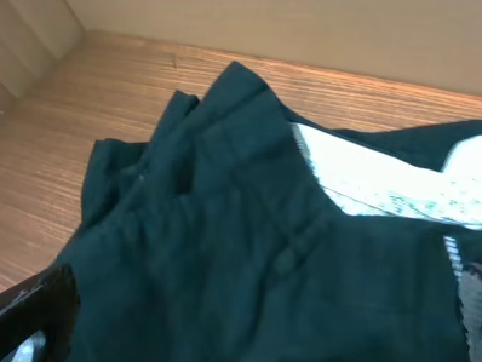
**Question:** Figure out whether the black garment at [230, 271] lies left or right of the hand.
**Answer:** Left.

**Question:** How far ahead, along the approach direction, is the black garment at [230, 271] from the gripper fingers in inches? No need to be exact.
**Answer:** 4 inches.

